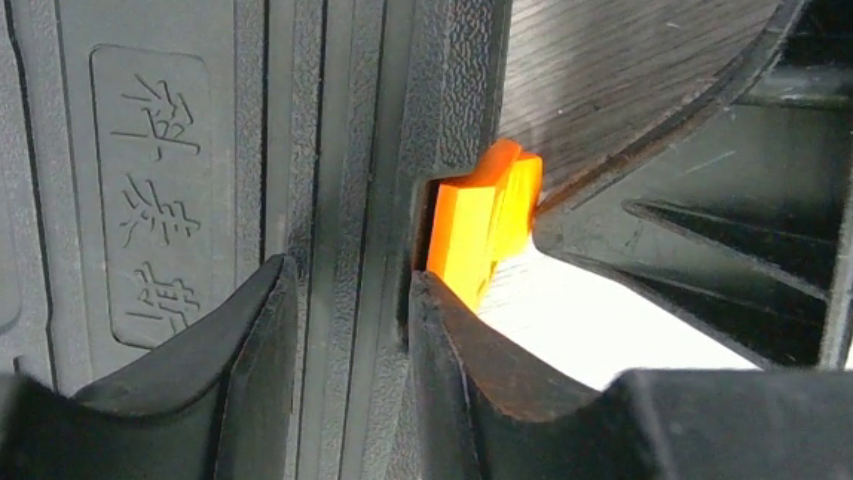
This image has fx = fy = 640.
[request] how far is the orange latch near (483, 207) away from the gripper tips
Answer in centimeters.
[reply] 3.5 cm.
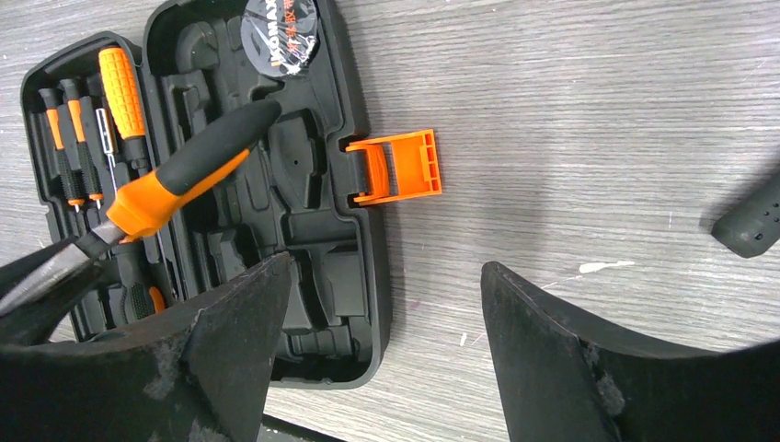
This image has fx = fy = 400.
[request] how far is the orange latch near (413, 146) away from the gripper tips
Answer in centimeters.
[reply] 9.9 cm.
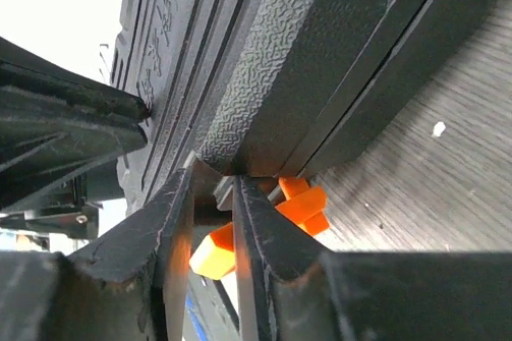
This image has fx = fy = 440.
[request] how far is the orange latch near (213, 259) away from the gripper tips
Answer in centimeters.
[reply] 3.4 cm.
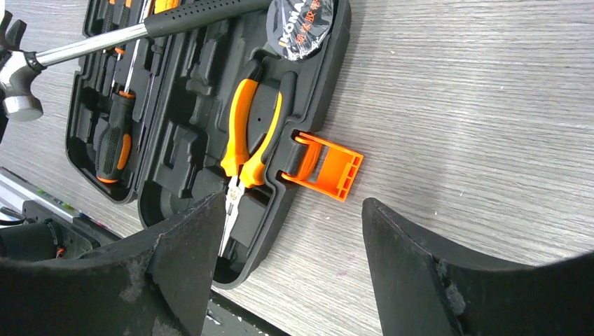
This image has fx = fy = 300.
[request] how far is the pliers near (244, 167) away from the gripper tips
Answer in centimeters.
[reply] 9.5 cm.
